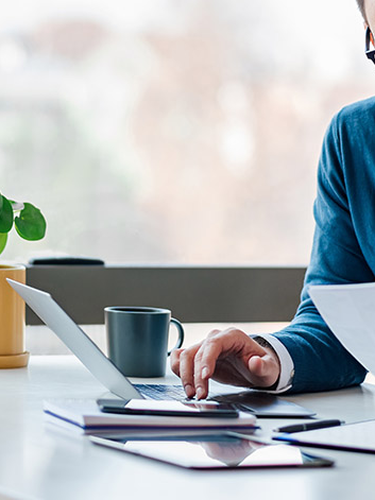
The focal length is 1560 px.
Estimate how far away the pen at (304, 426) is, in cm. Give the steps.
Edges: (273, 431), (341, 421)
Actual size across the view ~ 6.6 cm
Size in pixels = sqrt((341 - 273)**2 + (431 - 421)**2) = 69 px
Depth = focal length * actual size / size in pixels = 1560 * 6.6 / 69 = 149.2 cm
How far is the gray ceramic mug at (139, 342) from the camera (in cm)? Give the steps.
Edges: (106, 340), (184, 340)
Actual size across the view ~ 9.1 cm
Size in pixels = 184 - 106 = 78 px
Depth = focal length * actual size / size in pixels = 1560 * 9.1 / 78 = 182.0 cm
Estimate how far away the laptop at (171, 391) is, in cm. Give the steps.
Edges: (7, 279), (313, 417)
Actual size across the view ~ 34.8 cm
Size in pixels = sqrt((313 - 7)**2 + (417 - 279)**2) = 336 px
Depth = focal length * actual size / size in pixels = 1560 * 34.8 / 336 = 161.6 cm
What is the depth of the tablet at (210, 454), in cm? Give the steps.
Edges: (90, 436), (332, 465)
Actual size across the view ~ 22.1 cm
Size in pixels = sqrt((332 - 90)**2 + (465 - 436)**2) = 244 px
Depth = focal length * actual size / size in pixels = 1560 * 22.1 / 244 = 141.3 cm
